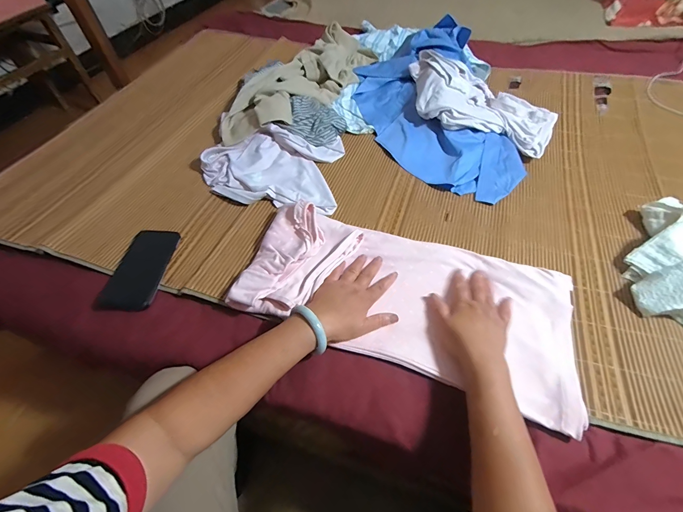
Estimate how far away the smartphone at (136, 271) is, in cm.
57.2
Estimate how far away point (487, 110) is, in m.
0.760
